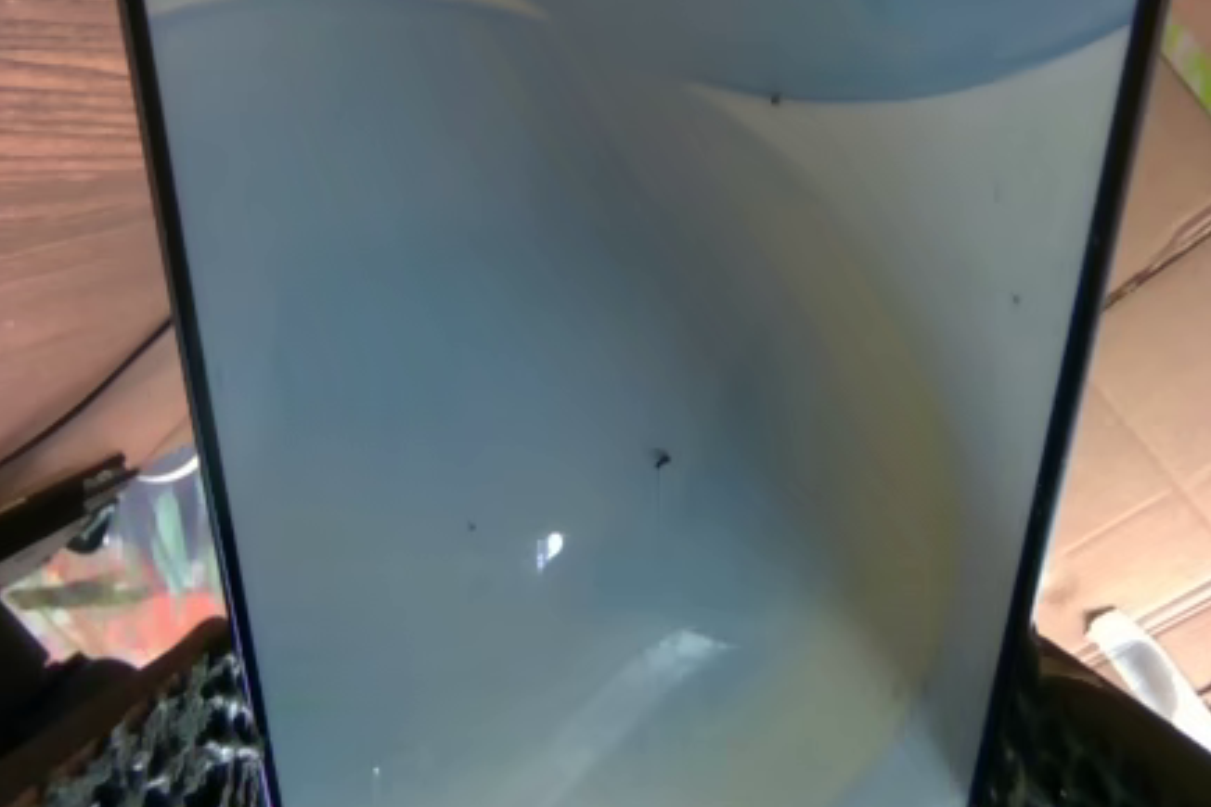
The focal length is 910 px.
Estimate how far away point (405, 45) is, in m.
0.068
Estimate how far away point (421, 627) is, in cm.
8.5
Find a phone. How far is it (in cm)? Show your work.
Position in the image: (641, 126)
Edge pixels: (182, 347), (1087, 347)
Apparent size = 1087 - 182 = 905 px
True size ≈ 7.6 cm
Distance = focal length * true size / apparent size = 910 * 7.6 / 905 = 7.6 cm
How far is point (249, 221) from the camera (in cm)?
7.3
